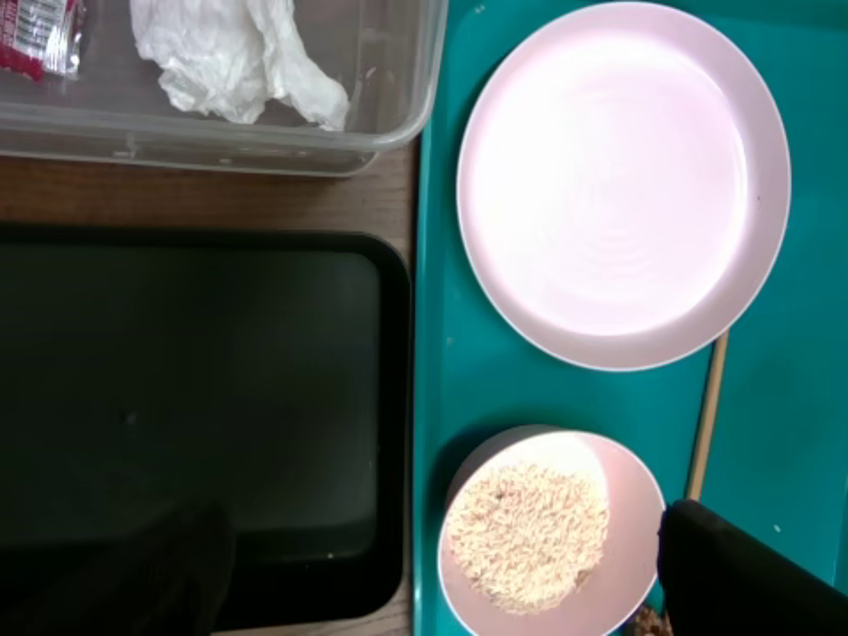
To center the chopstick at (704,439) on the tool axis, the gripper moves 154 mm right and 143 mm down.
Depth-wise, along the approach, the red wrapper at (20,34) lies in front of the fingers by 193 mm.
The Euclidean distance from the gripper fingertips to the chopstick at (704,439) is 295 mm.
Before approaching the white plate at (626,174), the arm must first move 96 mm right and 7 mm up.
